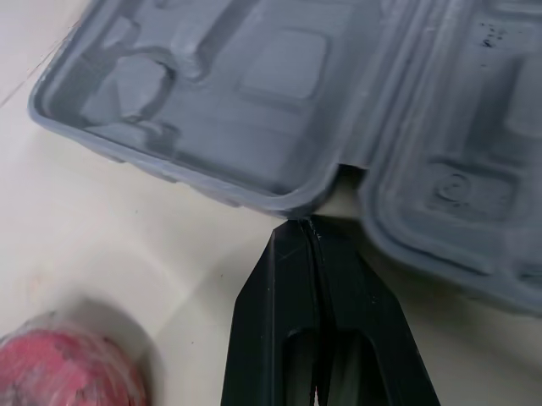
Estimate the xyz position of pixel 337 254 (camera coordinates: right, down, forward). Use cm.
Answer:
(1.4, 1.1, 7.1)

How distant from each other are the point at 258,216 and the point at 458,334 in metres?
0.061

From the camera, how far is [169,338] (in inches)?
4.06

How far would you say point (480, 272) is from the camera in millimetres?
71

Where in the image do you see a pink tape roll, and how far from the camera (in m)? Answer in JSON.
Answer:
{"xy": [58, 371], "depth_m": 0.089}

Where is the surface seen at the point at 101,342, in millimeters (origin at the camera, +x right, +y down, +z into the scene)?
(-53, 43, 101)

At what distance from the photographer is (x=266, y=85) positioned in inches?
4.47

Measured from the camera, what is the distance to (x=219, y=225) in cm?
10.8

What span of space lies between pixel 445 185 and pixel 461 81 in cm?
3.1

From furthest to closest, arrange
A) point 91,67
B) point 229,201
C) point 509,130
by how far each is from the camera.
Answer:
1. point 91,67
2. point 229,201
3. point 509,130

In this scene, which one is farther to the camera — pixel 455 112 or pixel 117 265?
pixel 117 265

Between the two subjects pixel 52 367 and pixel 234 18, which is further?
pixel 234 18

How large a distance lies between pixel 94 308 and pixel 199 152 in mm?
65

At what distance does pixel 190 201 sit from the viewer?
114 millimetres

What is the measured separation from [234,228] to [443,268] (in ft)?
0.198

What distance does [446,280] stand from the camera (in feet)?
0.244

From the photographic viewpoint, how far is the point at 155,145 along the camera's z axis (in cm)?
11.4

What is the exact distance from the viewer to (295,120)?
0.106 metres
